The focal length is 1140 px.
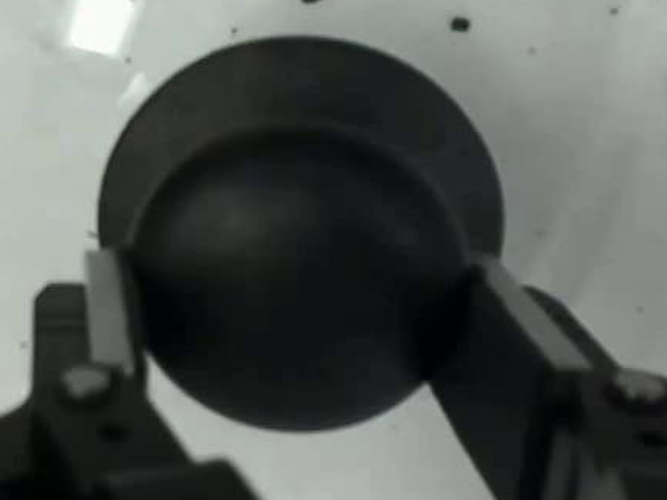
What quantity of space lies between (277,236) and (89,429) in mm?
51

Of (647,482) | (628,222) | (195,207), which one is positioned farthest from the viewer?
(628,222)

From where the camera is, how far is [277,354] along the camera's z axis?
0.542 ft

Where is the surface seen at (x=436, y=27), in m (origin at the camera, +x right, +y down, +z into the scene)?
(0.018, -0.041, 0.215)

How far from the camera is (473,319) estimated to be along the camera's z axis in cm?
16.5

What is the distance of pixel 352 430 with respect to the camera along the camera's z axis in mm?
248

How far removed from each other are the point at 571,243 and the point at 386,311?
7.9 cm

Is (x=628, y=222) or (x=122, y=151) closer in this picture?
(x=122, y=151)

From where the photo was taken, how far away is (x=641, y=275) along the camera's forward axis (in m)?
0.235

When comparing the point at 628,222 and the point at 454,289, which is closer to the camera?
the point at 454,289

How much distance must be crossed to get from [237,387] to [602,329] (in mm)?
97

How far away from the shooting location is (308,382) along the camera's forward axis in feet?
0.548

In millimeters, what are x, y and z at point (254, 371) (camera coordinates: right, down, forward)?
(-12, 18, 167)

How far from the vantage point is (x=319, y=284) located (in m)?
0.162

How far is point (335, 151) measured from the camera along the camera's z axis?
0.163m

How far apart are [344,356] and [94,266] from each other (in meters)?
0.037

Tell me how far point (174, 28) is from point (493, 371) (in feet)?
0.314

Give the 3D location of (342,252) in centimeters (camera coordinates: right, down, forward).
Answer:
(0.1, 0.0, 16.1)

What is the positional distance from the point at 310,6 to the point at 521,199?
5.5 centimetres

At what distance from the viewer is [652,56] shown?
0.715ft

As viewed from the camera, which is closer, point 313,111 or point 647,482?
point 647,482

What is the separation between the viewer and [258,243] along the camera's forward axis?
0.160 metres

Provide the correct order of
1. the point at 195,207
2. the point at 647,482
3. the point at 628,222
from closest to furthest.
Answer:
the point at 647,482 < the point at 195,207 < the point at 628,222
